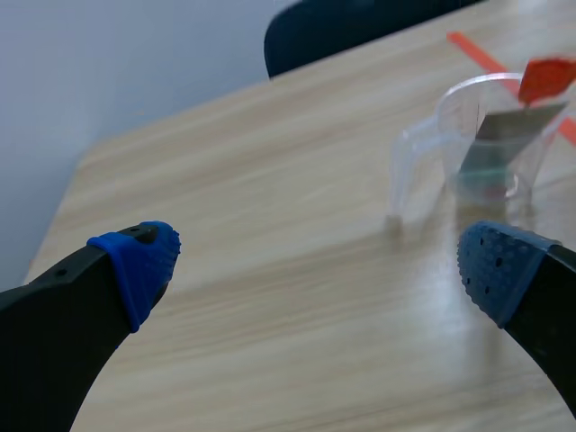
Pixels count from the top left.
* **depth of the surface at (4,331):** 5.9cm
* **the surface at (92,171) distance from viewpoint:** 57.4cm
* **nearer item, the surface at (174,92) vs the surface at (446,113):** The surface at (446,113)
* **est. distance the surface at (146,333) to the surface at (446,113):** 35.5cm
